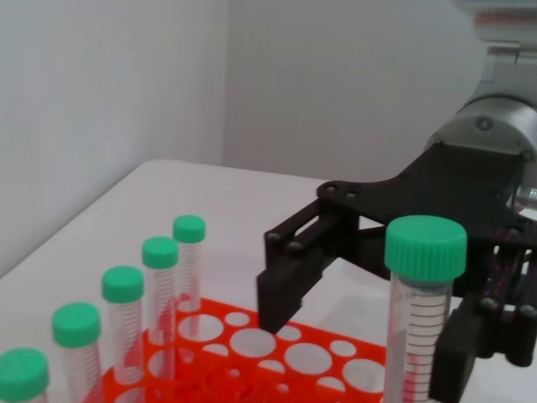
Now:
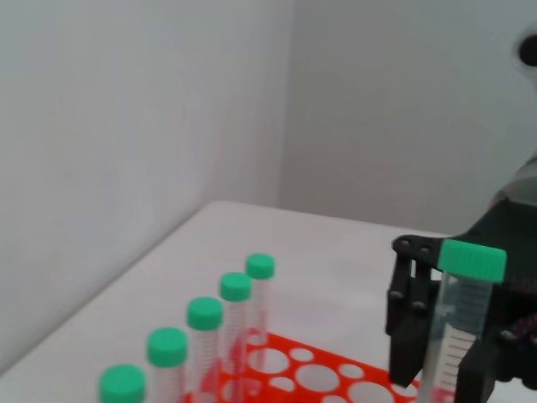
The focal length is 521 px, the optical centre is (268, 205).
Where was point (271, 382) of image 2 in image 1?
[205, 350]
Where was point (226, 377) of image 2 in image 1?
[154, 348]
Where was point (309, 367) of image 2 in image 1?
[244, 331]
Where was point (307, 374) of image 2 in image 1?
[242, 339]
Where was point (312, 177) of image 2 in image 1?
[256, 132]
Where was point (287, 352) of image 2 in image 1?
[222, 317]
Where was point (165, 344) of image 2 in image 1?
[74, 321]
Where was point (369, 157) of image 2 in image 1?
[313, 109]
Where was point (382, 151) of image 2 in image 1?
[326, 103]
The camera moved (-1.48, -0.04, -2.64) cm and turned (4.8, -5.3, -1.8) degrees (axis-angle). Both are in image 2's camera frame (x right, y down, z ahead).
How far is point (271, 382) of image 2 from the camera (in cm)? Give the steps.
Same point in image 1: (205, 350)
Lens distortion: small
Without the rotation = (205, 350) rotated by (-4.8, 5.3, 1.8) degrees = (247, 396)
Disparity in x = 247 - 271 = -24 px
Pixels from centre = 247 - 268 = -21 px
Depth = (focal length * move right - pixels from centre * move ahead) / disparity = (521 * (-1.48) - (-21) * (-2.64)) / (-24) = (-771.08 - 55.44) / (-24) = -826.52 / (-24) = 34.4 cm
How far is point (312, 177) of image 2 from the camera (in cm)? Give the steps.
Same point in image 1: (256, 132)
Lens distortion: small
Without the rotation = (256, 132) rotated by (-4.8, 5.3, 1.8) degrees = (306, 176)
Disparity in x = 306 - 312 = -6 px, too small to triangulate
Depth ~ 116.9 cm
